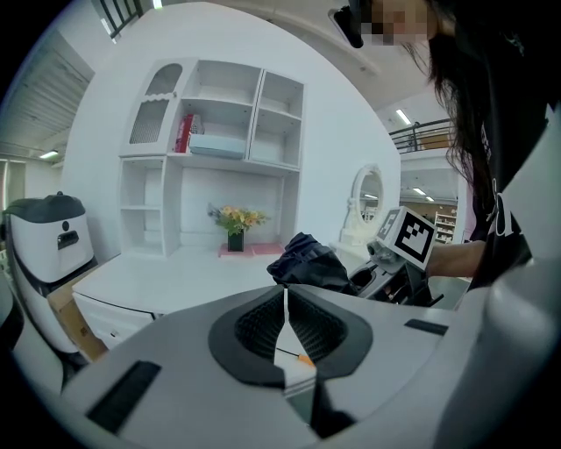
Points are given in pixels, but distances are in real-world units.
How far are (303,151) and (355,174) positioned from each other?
0.77 metres

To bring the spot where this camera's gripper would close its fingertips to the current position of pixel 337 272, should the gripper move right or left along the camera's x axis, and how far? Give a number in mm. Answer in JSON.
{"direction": "right", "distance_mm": 67}

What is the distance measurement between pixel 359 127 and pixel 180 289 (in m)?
1.90

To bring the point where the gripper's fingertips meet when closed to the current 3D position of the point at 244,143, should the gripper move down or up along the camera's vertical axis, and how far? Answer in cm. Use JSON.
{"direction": "up", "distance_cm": 41.3}

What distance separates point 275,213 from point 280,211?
0.04m

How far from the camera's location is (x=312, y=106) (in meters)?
0.90

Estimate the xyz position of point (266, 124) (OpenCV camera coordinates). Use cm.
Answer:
(-10.9, -64.1, 74.6)

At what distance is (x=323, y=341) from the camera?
65mm

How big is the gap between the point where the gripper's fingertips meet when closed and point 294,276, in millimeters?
70

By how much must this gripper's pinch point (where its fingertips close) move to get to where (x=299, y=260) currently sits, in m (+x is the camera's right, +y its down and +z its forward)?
(0.015, 0.000, 0.070)

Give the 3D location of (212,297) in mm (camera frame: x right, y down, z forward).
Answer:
(-233, 249, 376)

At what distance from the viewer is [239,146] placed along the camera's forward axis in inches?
20.87

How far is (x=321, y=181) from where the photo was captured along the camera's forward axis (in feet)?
3.45

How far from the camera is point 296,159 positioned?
0.73m

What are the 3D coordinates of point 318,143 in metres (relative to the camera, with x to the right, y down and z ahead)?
(0.296, -0.659, 0.979)

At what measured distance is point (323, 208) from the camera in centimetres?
111.2

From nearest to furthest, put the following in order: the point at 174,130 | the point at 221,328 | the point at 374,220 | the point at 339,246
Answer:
the point at 221,328, the point at 174,130, the point at 339,246, the point at 374,220

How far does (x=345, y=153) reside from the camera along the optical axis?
110.4 centimetres

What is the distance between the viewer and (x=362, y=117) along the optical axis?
112.7 centimetres

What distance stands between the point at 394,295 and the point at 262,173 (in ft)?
2.86

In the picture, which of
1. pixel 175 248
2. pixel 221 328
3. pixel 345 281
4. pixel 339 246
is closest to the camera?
pixel 221 328

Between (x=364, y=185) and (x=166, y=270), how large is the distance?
1710 mm

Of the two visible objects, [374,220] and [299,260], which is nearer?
[299,260]

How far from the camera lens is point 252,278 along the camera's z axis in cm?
53.2

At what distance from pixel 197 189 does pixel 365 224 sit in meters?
1.54

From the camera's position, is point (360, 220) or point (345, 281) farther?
point (360, 220)
